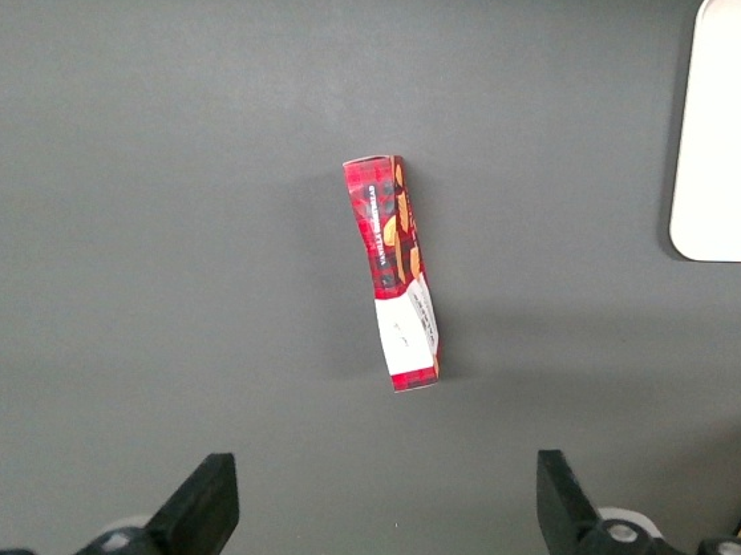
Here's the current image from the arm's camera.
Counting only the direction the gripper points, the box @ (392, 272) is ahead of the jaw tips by 29.9 centimetres.
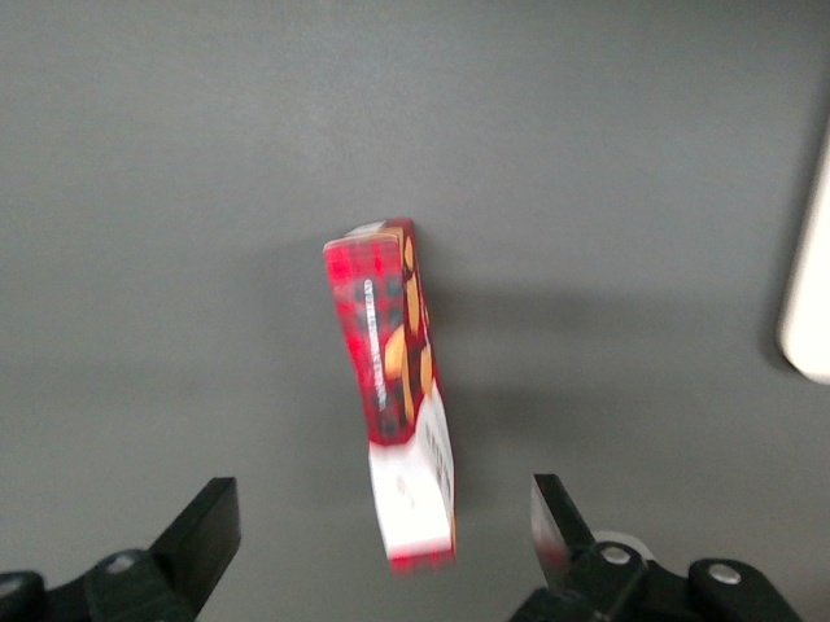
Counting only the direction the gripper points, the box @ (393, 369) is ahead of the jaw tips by 12.4 centimetres.
